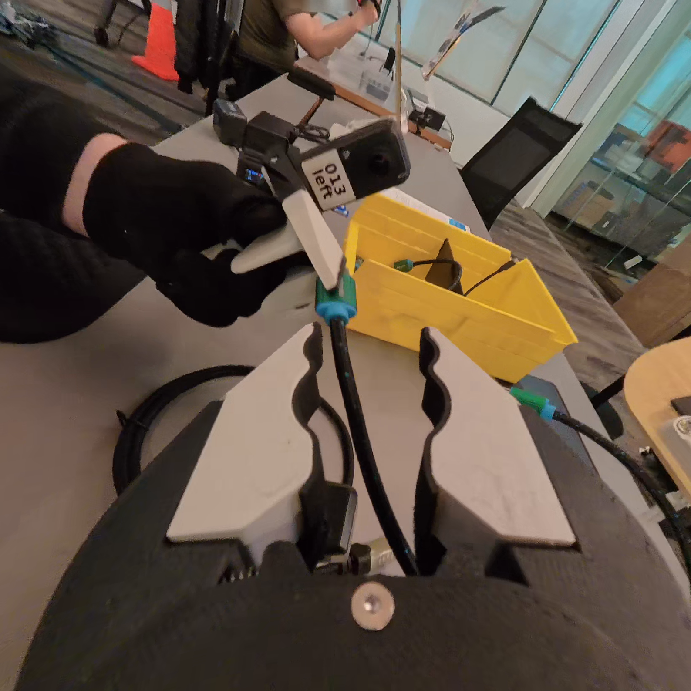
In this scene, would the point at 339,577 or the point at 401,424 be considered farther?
the point at 401,424

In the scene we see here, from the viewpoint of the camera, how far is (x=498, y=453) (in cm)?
7.5

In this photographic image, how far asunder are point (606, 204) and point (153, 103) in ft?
16.137

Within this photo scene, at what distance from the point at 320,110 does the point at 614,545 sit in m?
1.505

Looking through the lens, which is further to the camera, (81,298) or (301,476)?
(81,298)

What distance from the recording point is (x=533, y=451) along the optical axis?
75 millimetres

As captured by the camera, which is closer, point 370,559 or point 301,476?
point 301,476

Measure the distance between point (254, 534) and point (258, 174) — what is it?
26.33 inches

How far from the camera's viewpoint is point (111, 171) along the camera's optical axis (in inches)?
9.89

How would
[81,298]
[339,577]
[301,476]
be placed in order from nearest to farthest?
1. [339,577]
2. [301,476]
3. [81,298]

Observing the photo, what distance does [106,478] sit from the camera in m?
0.242

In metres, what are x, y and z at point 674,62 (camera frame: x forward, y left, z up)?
(3.803, -3.651, 3.091)

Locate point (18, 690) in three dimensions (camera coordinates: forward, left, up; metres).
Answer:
(0.046, 0.042, -0.045)

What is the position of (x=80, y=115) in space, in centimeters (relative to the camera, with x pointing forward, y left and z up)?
(26.3, 17.8, 15.3)

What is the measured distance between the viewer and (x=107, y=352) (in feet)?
1.020

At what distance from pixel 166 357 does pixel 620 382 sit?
190.4 cm

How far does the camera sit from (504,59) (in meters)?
4.140

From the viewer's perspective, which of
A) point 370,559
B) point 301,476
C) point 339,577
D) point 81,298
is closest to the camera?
point 339,577

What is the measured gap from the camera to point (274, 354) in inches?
4.51

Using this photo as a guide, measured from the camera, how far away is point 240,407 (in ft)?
0.303

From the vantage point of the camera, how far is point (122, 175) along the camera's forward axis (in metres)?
0.249

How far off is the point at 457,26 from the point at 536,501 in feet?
8.447

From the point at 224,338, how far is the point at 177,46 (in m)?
2.121
